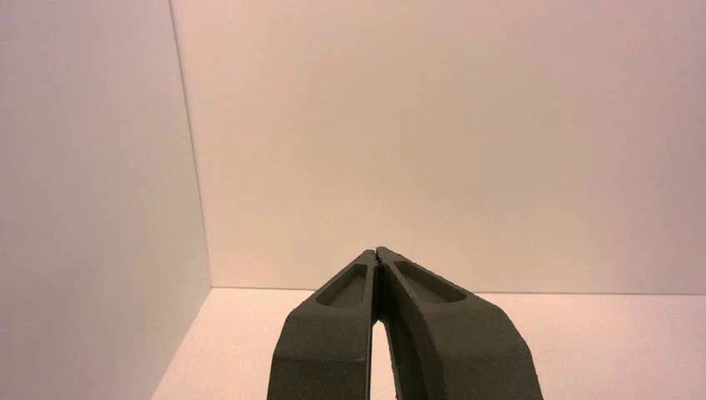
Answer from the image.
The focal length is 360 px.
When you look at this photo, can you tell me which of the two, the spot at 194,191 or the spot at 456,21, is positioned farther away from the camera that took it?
spot at 194,191
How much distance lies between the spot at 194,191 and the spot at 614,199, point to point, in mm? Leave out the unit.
692
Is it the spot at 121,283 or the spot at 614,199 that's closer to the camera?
spot at 121,283
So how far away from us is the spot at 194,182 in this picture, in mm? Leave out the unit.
600
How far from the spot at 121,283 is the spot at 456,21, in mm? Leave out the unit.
546
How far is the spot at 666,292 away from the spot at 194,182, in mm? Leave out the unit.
864
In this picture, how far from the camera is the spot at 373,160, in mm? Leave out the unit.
575
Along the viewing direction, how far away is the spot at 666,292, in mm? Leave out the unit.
655
